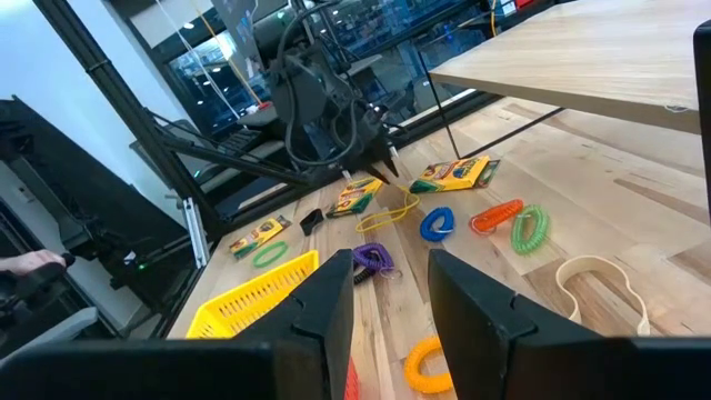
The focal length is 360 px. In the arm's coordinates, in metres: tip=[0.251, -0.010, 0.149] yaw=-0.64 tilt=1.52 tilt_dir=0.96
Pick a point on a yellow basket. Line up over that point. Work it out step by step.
Yellow basket: at (238, 307)
Where the gripper would land: below the picture
Gap right in the picture: about -0.234 m
Gap up in the picture: about 0.229 m
Picture right, in the arm's axes = (cos(yaw), sin(yaw)) = (cos(-0.64), sin(-0.64)) = (0.802, -0.597)
Picture up, in the arm's axes = (-sin(yaw), cos(yaw)) = (0.597, 0.802)
Move = gap right * picture right + gap up * picture up = -0.234 * (0.802, -0.597) + 0.229 * (0.597, 0.802) = (-0.051, 0.323) m
New position = tip + move = (0.251, -0.010) + (-0.051, 0.323) = (0.200, 0.313) m
Length of the move = sqrt((-0.051)^2 + 0.323^2) = 0.327 m
Lined up before the move (within 0.02 m)? 0.327 >= 0.02, so no
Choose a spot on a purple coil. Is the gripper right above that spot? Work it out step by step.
Purple coil: at (376, 265)
Where the gripper would land: below the picture
Gap right in the picture: about -0.074 m
Gap up in the picture: about 0.244 m
Picture right, in the arm's axes = (cos(yaw), sin(yaw)) = (cos(-0.64), sin(-0.64)) = (0.802, -0.597)
Picture up, in the arm's axes = (-sin(yaw), cos(yaw)) = (0.597, 0.802)
Move = gap right * picture right + gap up * picture up = -0.074 * (0.802, -0.597) + 0.244 * (0.597, 0.802) = (0.086, 0.240) m
New position = tip + move = (0.251, -0.010) + (0.086, 0.240) = (0.337, 0.230) m
Length of the move = sqrt(0.086^2 + 0.240^2) = 0.255 m
Lined up (within 0.02 m)? 0.255 >= 0.02, so no
